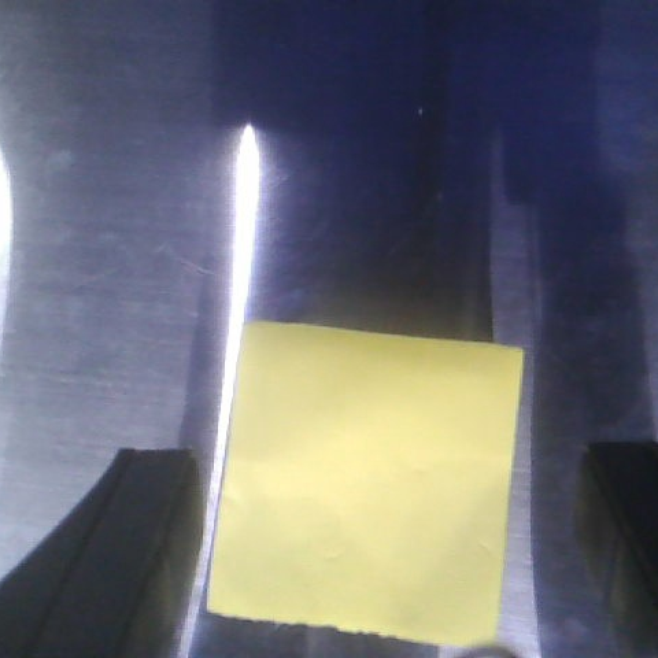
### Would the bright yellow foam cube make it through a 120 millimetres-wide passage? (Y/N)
Y

